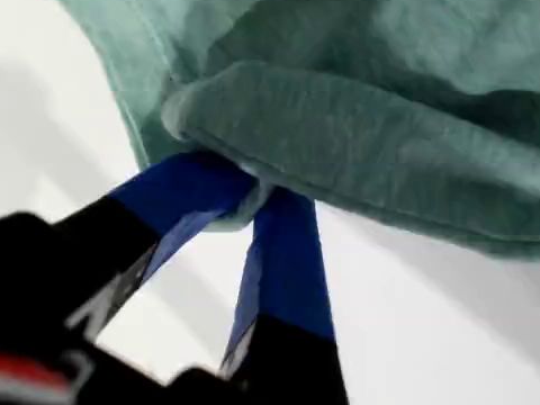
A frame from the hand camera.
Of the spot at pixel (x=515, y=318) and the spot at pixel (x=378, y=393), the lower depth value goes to the spot at pixel (x=515, y=318).
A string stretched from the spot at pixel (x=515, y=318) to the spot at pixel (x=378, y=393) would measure 70 mm.
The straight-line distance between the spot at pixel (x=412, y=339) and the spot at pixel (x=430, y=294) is 22 mm.
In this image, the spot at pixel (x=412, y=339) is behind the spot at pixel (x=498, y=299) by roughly 28 mm.
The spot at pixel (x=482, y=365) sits 160 mm from the camera.
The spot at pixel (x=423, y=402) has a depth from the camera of 185 mm.
